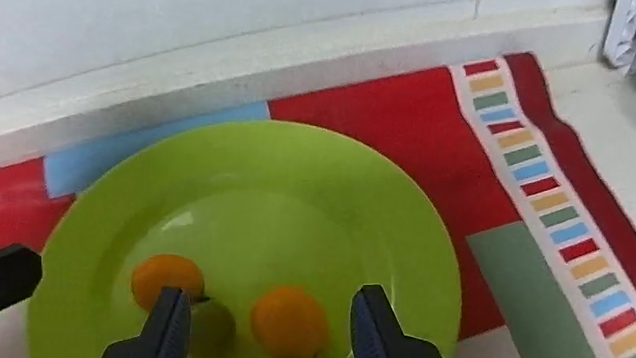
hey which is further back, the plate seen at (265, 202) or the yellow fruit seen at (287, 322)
the plate

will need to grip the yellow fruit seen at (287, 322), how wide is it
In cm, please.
3.1 cm

